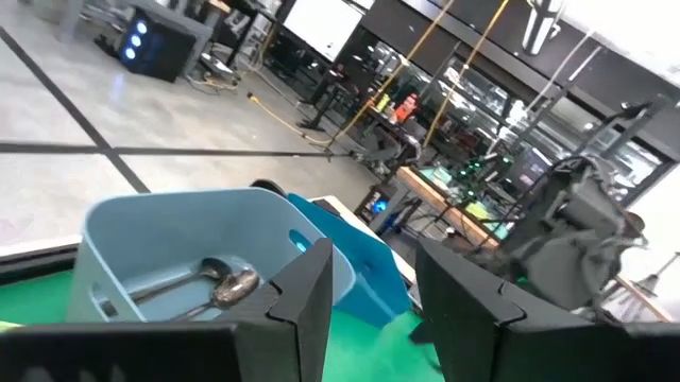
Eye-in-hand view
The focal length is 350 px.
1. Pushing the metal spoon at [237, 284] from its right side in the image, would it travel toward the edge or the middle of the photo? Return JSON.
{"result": "the edge"}
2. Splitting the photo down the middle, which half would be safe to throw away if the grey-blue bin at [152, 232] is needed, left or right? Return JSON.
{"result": "right"}
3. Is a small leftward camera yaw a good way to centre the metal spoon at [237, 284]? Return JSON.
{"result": "yes"}
